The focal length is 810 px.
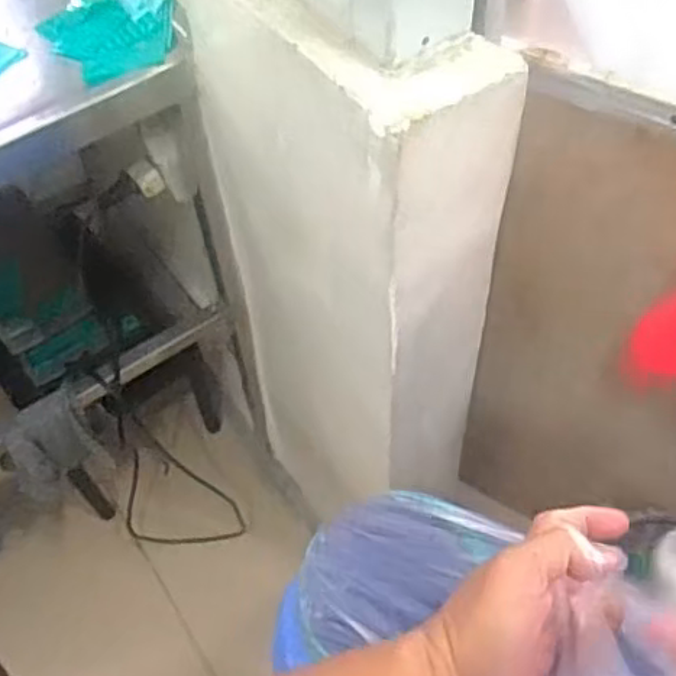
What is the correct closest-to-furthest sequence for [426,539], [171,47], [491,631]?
[491,631] < [426,539] < [171,47]

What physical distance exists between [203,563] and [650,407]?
2.507 feet

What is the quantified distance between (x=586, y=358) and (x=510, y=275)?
15.2cm

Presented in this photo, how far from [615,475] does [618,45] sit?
2.479ft

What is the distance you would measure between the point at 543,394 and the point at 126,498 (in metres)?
0.745

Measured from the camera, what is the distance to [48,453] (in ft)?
3.402

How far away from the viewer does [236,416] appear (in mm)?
1518

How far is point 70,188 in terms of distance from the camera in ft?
4.932

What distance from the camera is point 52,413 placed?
1007mm

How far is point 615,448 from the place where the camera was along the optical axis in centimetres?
113.6

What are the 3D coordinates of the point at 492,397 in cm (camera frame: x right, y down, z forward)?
(22.7, 8.6, 120.4)

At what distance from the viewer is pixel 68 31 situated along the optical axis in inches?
31.67

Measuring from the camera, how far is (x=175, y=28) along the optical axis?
0.776m

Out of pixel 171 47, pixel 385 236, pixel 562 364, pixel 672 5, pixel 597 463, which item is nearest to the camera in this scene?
pixel 385 236

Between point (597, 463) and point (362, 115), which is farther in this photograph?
point (597, 463)

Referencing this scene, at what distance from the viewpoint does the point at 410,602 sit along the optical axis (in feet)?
1.621

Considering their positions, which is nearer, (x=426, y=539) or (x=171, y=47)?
(x=426, y=539)

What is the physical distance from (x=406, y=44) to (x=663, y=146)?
29.8 cm

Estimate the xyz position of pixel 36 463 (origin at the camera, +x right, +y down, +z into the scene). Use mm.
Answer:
(-387, 161, 1048)

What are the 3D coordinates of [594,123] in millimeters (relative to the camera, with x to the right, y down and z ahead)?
(238, -199, 750)

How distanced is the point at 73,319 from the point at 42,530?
0.372m

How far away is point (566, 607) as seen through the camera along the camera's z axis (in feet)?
1.416

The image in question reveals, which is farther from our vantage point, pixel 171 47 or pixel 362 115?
pixel 171 47
